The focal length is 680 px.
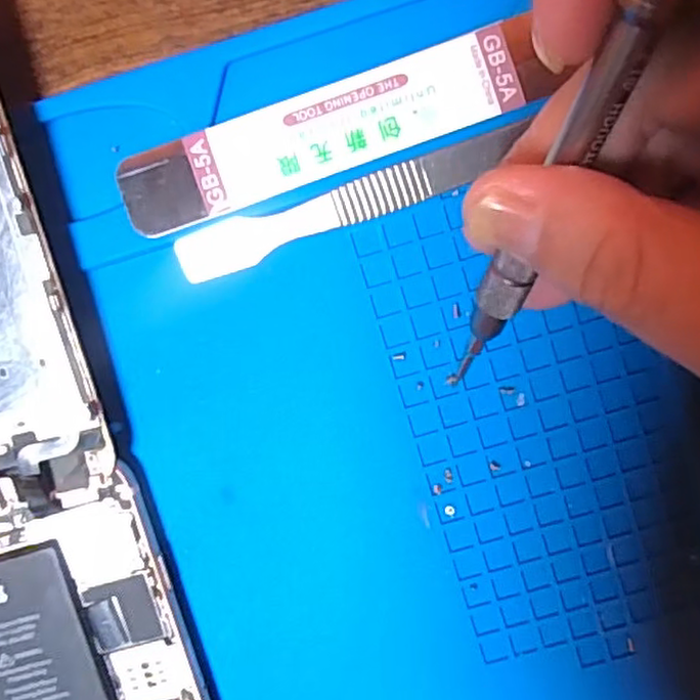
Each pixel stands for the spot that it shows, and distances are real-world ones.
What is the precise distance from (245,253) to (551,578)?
0.375 ft

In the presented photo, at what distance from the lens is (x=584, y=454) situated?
0.17 metres

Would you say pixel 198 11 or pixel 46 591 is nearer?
pixel 198 11

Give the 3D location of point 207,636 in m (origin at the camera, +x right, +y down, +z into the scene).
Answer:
(-0.037, 0.074, 0.191)

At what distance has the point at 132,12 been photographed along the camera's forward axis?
161 mm

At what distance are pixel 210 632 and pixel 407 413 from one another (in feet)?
0.26

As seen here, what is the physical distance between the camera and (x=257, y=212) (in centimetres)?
16.5

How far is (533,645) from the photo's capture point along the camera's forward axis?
0.18 metres

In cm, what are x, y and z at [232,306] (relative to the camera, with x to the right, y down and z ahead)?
(-2.9, -1.2, 17.4)

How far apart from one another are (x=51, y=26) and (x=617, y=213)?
140 millimetres

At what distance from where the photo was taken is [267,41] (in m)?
0.16

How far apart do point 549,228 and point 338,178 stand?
0.06m

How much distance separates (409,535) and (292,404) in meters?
0.04

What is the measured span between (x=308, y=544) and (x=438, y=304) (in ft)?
0.23

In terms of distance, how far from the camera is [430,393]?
0.17 metres

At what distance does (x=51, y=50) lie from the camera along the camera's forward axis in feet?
0.54

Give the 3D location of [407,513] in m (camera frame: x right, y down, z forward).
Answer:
(0.015, 0.041, 0.180)

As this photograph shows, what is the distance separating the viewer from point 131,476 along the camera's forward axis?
0.18 m

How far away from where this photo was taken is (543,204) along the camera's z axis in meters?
0.11

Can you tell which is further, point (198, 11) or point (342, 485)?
point (342, 485)
